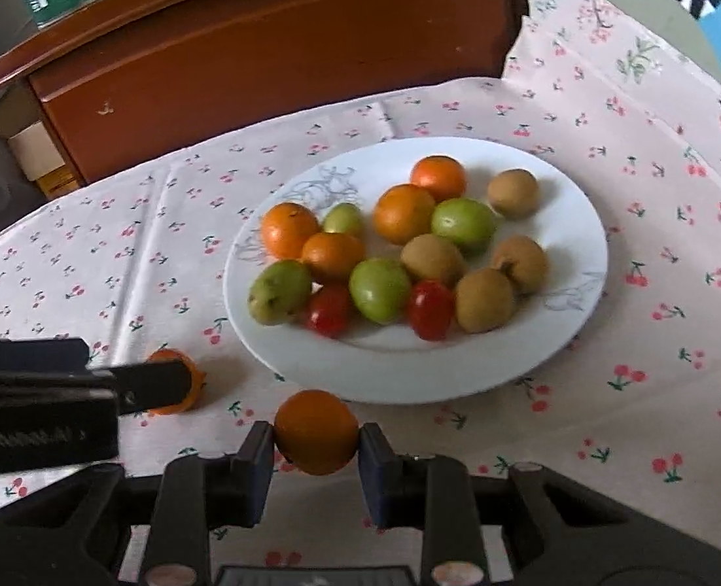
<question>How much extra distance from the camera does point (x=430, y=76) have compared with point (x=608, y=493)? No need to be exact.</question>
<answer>Behind point (x=608, y=493), at a greater camera distance, sits point (x=430, y=76), by 25cm.</answer>
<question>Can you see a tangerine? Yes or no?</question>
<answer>Yes</answer>
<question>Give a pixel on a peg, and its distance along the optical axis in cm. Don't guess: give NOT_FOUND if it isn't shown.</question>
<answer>NOT_FOUND</answer>
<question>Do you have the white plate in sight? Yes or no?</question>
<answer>Yes</answer>
